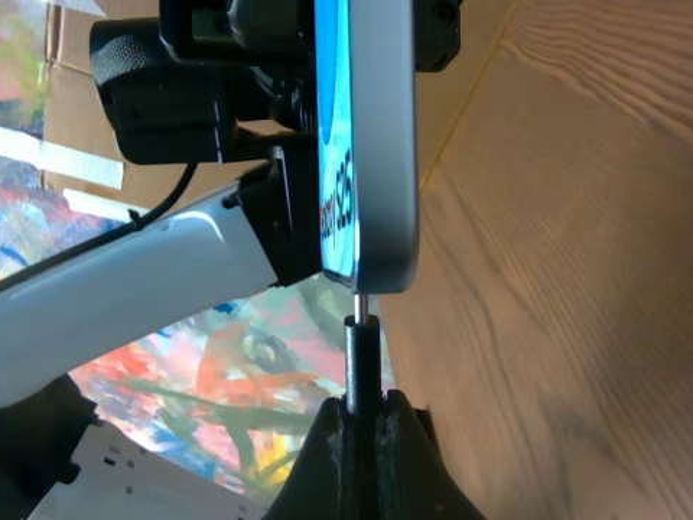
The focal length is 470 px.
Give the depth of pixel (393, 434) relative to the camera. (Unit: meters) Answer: 0.074m.
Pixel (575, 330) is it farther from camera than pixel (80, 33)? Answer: No.
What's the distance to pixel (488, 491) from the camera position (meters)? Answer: 0.427m.
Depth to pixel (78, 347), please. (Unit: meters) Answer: 0.254m.
